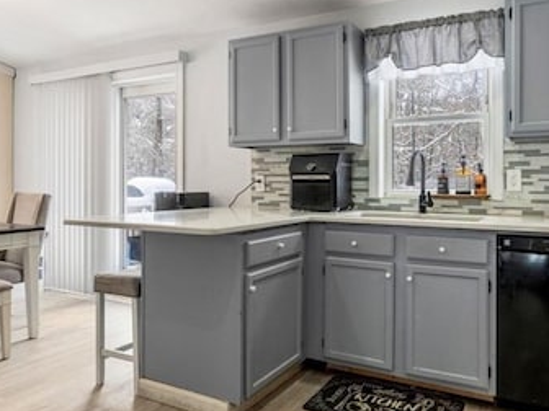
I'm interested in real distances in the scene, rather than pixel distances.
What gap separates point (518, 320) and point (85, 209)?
3.86 meters

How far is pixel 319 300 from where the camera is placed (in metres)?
2.78

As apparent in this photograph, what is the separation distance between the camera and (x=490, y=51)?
8.89 ft

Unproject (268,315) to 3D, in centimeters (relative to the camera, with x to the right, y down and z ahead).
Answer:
(-3, 55, 242)

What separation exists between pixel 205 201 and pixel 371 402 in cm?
197

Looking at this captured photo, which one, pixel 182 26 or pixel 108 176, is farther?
pixel 108 176

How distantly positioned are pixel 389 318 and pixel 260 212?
97cm

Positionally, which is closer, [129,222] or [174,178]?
[129,222]

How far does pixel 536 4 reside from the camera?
242cm

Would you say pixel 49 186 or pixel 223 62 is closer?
pixel 223 62

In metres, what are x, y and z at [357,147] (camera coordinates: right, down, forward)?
(0.57, -0.41, 3.26)

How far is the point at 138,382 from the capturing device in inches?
99.1

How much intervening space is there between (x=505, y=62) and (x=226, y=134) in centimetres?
209

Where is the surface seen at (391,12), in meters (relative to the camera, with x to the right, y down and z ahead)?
(0.78, -1.30, 3.11)

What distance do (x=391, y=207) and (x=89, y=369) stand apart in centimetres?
212

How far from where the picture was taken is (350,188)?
3278mm

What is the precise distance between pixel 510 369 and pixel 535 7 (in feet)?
6.04

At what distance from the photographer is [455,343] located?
243cm

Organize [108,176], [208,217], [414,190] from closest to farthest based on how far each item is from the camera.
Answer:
[208,217] → [414,190] → [108,176]

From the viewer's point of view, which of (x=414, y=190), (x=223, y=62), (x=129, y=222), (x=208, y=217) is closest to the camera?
(x=129, y=222)

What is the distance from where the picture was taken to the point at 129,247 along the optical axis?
15.2 feet

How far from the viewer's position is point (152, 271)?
243cm

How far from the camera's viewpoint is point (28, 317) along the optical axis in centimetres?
342
